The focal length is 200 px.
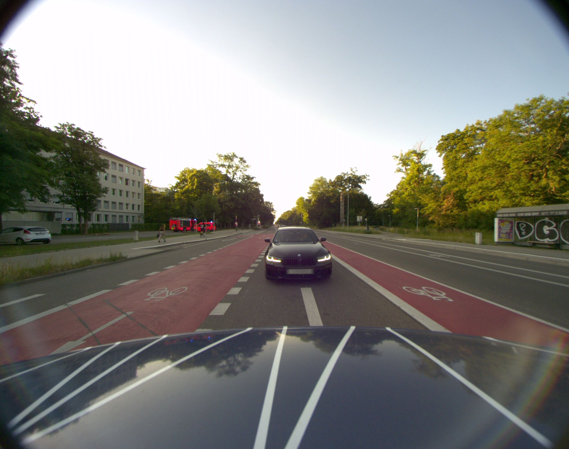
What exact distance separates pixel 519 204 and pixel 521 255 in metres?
21.0

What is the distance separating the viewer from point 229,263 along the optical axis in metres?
8.70

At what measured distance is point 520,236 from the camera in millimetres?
15338

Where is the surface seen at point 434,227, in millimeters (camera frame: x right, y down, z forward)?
(23248, 56, 31172)

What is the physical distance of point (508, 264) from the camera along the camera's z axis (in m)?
9.01

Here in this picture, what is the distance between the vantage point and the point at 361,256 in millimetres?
10626

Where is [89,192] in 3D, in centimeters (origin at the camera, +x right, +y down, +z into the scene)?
(-2832, -493, 2892)

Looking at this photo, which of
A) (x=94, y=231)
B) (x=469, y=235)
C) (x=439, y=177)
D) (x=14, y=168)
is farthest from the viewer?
(x=439, y=177)

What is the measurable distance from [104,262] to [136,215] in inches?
2218

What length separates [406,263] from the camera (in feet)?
29.0

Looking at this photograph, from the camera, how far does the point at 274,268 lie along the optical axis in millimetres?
5060

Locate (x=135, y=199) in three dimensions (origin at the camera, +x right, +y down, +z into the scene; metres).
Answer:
(-40.63, -7.46, 54.24)

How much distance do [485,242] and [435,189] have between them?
19077 millimetres

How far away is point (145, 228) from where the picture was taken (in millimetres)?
46145

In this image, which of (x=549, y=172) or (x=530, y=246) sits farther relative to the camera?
(x=549, y=172)

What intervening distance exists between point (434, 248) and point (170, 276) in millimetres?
17108

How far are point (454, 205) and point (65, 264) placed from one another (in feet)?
135

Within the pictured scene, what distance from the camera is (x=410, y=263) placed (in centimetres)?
880

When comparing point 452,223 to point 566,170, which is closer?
point 566,170

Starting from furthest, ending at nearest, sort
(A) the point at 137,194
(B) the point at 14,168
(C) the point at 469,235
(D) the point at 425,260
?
(A) the point at 137,194, (C) the point at 469,235, (B) the point at 14,168, (D) the point at 425,260

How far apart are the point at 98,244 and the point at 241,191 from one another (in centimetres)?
3902

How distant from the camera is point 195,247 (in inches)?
609

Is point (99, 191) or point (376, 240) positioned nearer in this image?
point (376, 240)
